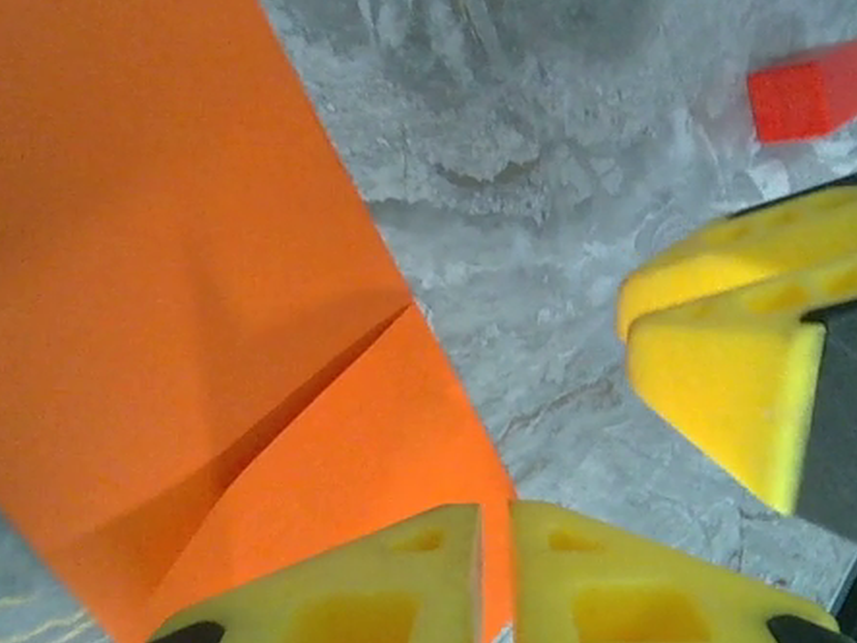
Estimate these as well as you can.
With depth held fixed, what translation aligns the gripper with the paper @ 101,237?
77mm left, 11mm up
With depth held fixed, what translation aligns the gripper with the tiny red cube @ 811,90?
125mm right, 4mm up
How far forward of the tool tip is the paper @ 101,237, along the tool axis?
67mm
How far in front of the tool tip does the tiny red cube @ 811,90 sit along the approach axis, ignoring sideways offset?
225mm
